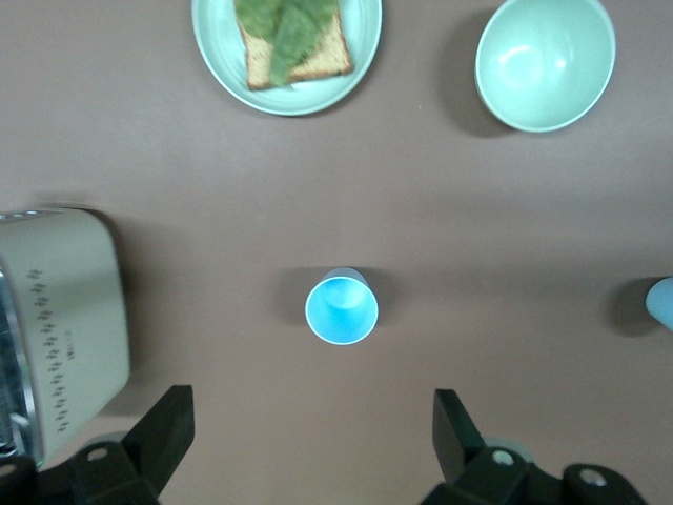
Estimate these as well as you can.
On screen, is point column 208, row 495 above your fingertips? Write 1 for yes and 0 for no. 0
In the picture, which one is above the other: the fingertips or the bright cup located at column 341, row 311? the bright cup located at column 341, row 311
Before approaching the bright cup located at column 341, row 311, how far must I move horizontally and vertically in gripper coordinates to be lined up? 0.011 metres right / 0.035 metres down
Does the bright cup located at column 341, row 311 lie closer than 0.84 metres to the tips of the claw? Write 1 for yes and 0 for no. 1
